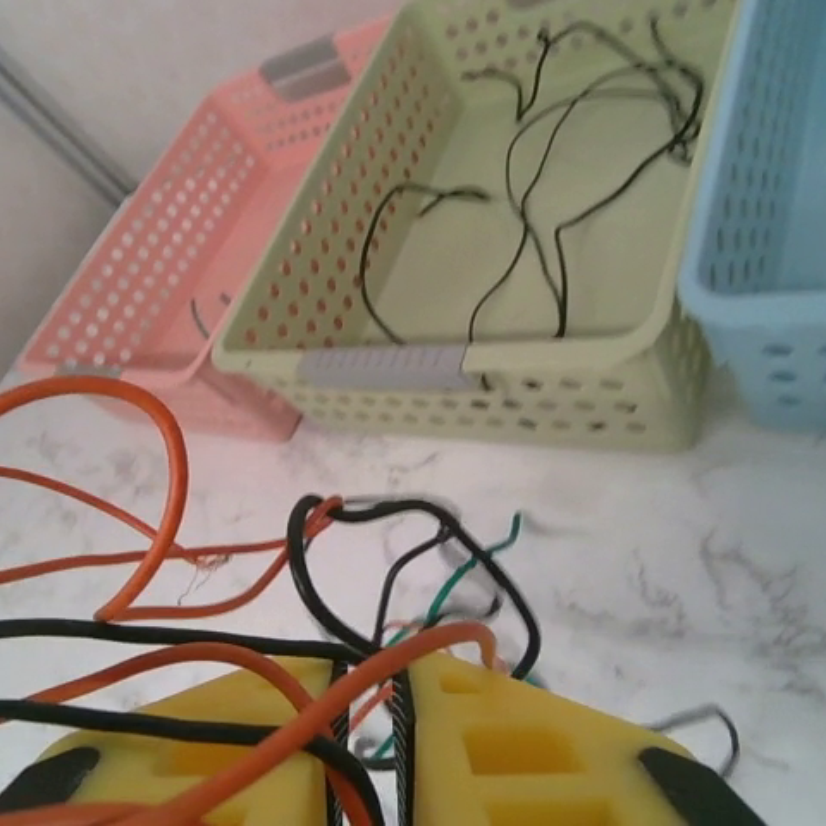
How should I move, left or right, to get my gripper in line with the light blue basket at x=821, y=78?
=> For the light blue basket at x=821, y=78, it's right.
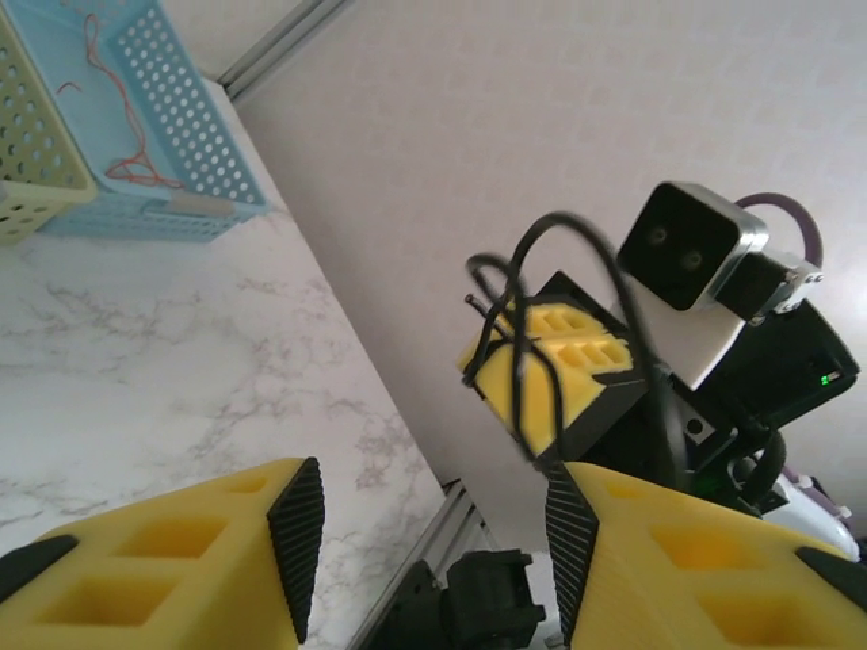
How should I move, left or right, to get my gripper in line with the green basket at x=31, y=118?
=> For the green basket at x=31, y=118, it's left.
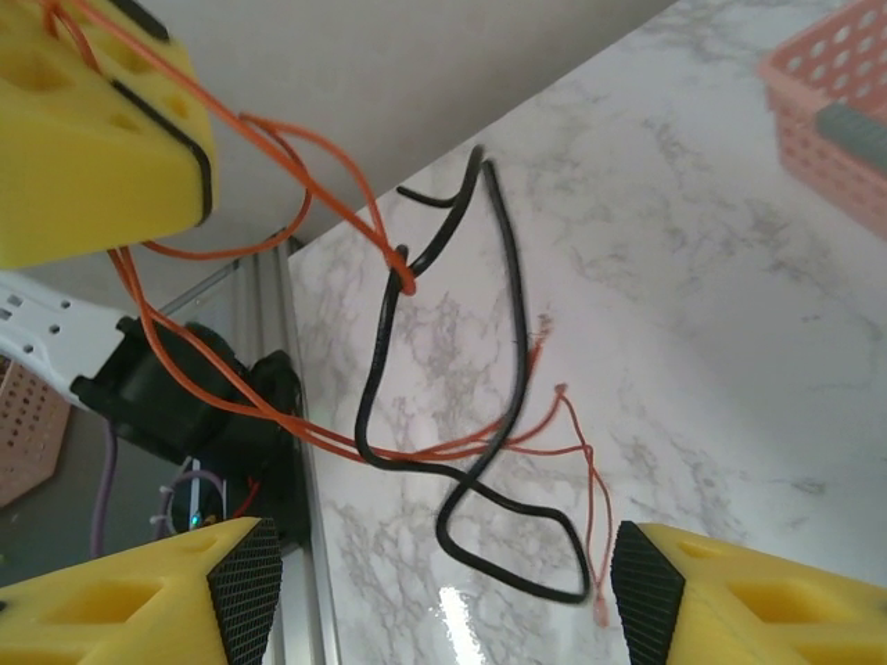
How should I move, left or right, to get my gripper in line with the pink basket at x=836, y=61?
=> For the pink basket at x=836, y=61, it's right.
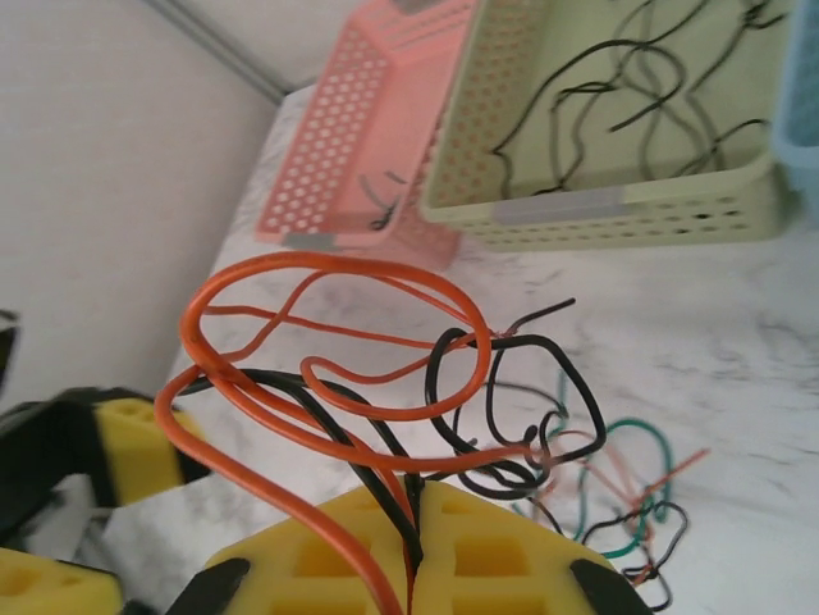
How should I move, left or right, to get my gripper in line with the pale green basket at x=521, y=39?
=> For the pale green basket at x=521, y=39, it's right.
